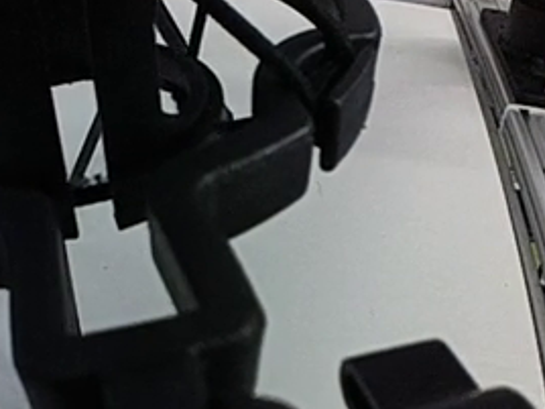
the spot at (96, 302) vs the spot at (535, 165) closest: the spot at (96, 302)
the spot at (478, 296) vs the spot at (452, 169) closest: the spot at (478, 296)
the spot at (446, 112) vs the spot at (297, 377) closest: the spot at (297, 377)
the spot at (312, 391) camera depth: 37 cm
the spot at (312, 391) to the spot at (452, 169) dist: 25 cm
